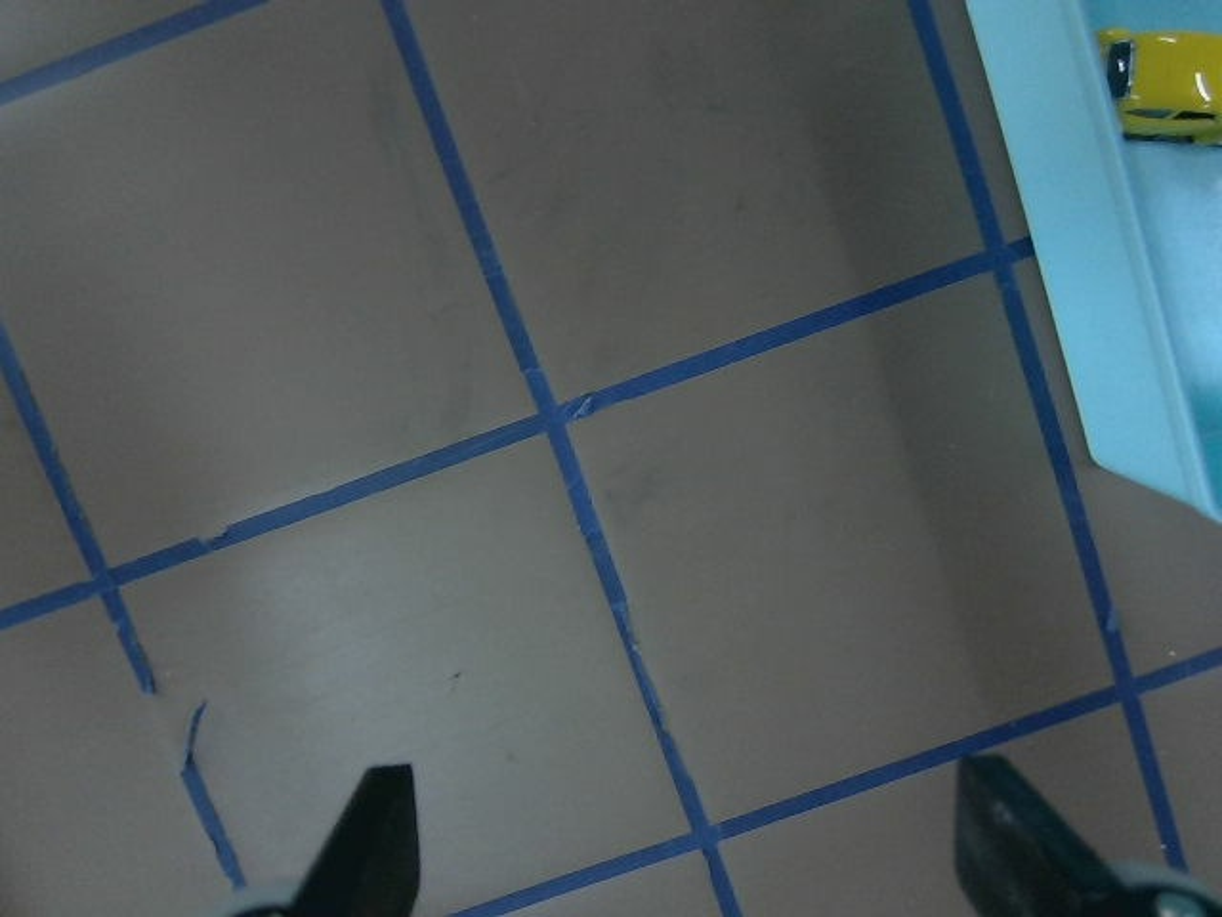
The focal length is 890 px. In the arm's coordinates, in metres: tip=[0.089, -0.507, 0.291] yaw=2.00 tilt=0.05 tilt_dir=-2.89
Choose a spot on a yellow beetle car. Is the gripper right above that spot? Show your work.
Yellow beetle car: at (1165, 75)
Spot straight below the gripper: (635, 536)
Gap right in the picture ≈ 0.238 m
Gap up in the picture ≈ 0.208 m
Picture right, in the arm's axes = (cos(yaw), sin(yaw)) = (cos(2.00), sin(2.00)) = (-0.416, 0.909)
Picture up, in the arm's axes = (-sin(yaw), cos(yaw)) = (-0.909, -0.416)
Move = gap right × picture right + gap up × picture up = 0.238 × (-0.416, 0.909) + 0.208 × (-0.909, -0.416) = (-0.288, 0.130) m
Goal = tip + move = (0.089, -0.507) + (-0.288, 0.130) = (-0.199, -0.377) m
Length of the move = √((-0.288)² + 0.130²) = 0.316 m
Lined up (within 0.02 m)? 0.316 ≥ 0.02, so no
